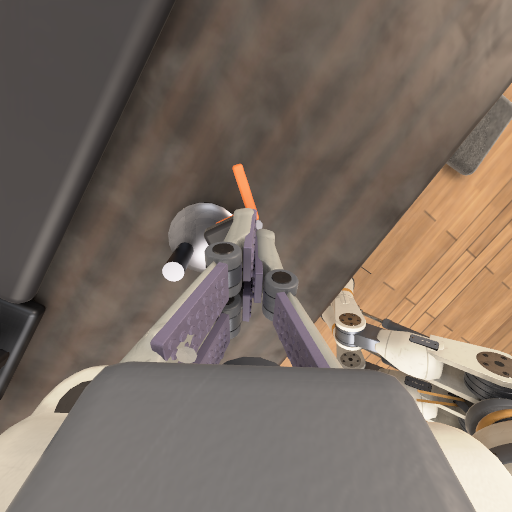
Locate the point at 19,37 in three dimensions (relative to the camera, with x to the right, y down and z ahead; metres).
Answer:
(-0.154, -0.143, 0.147)

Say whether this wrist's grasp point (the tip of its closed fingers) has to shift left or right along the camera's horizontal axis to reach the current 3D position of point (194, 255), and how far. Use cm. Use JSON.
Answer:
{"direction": "left", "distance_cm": 6.0}

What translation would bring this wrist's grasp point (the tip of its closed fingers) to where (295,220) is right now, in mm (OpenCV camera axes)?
(43, -36, 103)

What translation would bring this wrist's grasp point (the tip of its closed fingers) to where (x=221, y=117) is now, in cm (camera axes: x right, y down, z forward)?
(-2.9, -12.0, 6.5)

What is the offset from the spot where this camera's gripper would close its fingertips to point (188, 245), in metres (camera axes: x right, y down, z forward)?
(-0.062, -0.009, 0.080)

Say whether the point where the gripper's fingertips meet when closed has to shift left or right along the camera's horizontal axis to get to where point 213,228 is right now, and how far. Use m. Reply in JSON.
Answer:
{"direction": "left", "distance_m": 0.033}

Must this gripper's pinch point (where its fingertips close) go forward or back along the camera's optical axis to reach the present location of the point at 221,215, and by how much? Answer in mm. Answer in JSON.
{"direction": "forward", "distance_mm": 82}

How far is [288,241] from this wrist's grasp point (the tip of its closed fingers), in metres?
0.117

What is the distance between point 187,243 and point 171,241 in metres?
0.016

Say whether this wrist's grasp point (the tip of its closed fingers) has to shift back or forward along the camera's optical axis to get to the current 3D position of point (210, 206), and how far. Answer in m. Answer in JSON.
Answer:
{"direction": "forward", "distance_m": 0.080}

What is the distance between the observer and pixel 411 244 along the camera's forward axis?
1.119 metres

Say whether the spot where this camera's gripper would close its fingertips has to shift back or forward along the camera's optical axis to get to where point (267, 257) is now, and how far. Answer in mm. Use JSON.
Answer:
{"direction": "back", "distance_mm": 22}

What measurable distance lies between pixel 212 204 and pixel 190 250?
0.048m

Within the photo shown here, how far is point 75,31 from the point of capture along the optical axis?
0.150 meters

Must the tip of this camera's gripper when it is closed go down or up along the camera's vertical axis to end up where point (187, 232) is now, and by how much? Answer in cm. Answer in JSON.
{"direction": "up", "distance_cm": 2.1}

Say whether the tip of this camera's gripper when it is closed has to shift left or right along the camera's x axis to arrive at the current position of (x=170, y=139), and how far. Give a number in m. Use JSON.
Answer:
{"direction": "left", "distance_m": 0.074}

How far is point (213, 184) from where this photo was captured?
8.44 inches

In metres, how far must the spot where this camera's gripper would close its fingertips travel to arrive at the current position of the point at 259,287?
0.032

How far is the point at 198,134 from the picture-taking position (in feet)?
0.654

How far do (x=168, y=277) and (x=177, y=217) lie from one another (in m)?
0.068
